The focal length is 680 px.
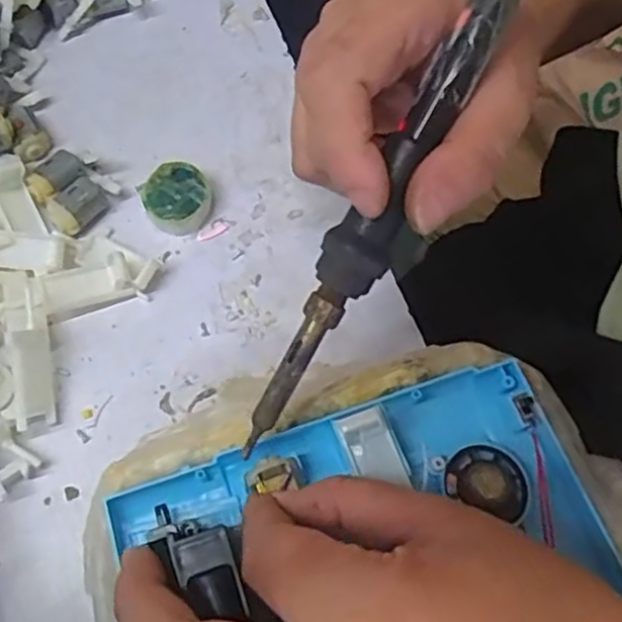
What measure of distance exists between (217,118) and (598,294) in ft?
0.73

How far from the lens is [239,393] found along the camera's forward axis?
0.870 feet

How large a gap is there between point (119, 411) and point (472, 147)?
18.6 cm

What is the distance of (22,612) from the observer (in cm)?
27.1

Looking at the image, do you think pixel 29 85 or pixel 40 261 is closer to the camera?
pixel 40 261

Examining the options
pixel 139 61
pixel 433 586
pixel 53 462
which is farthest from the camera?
pixel 139 61

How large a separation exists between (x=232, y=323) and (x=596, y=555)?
0.538 feet

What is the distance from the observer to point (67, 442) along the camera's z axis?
0.29 m

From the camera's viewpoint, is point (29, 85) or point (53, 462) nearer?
point (53, 462)

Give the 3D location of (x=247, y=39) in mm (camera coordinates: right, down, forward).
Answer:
(-36, -154, 369)

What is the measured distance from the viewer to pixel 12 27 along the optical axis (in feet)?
1.11

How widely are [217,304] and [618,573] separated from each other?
0.598 feet

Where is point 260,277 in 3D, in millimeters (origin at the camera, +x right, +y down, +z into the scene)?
(-25, -17, 324)

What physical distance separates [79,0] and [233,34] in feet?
0.29

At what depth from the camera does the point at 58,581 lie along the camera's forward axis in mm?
275

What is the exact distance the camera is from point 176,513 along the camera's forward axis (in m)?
0.25

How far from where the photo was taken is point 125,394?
30.1cm

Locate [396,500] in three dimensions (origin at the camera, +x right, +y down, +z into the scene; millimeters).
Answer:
(24, 55, 213)

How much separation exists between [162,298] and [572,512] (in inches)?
7.34

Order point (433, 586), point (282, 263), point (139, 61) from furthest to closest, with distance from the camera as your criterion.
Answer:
point (139, 61)
point (282, 263)
point (433, 586)

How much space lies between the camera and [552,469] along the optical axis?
0.27 meters

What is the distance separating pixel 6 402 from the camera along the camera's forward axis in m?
0.29

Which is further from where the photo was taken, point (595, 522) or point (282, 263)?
point (282, 263)
